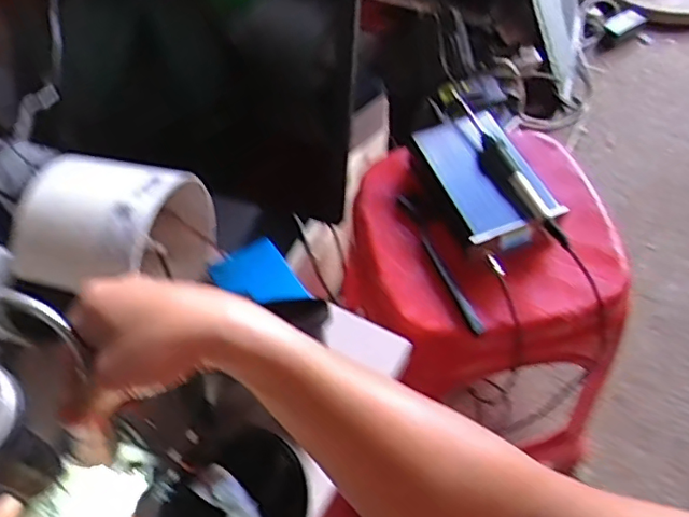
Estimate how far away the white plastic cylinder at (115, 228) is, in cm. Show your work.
Edge pixels: (12, 224), (219, 257)
Real size across the view ≈ 17.6 cm
Apparent size = √((219 − 12)² + (257 − 224)²) = 210 px
Focal length ≈ 610 px
Depth = focal length × real size ÷ apparent size = 610 × 17.6 ÷ 210 = 51.1 cm
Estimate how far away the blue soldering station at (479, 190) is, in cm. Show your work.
Edge pixels: (446, 121), (528, 240)
Real size across the view ≈ 15.2 cm
Apparent size = √((528 − 446)² + (240 − 121)²) = 145 px
Depth = focal length × real size ÷ apparent size = 610 × 15.2 ÷ 145 = 63.9 cm
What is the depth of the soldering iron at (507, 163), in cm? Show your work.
Edge pixels: (456, 90), (556, 239)
Real size across the view ≈ 18.6 cm
Apparent size = √((556 − 456)² + (239 − 90)²) = 179 px
Depth = focal length × real size ÷ apparent size = 610 × 18.6 ÷ 179 = 63.4 cm
